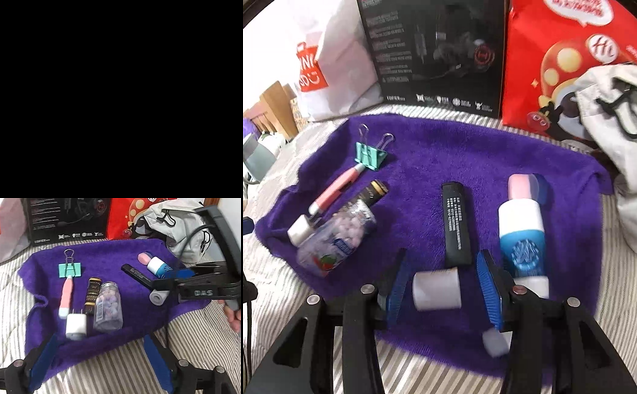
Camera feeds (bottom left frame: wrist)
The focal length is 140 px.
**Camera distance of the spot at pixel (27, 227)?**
0.258 metres.

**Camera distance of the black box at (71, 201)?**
0.259 metres.

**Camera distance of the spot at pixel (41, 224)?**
0.267 metres.

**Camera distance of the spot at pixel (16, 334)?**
0.165 metres.

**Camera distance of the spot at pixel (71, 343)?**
0.149 metres.

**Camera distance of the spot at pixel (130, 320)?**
0.225 metres.

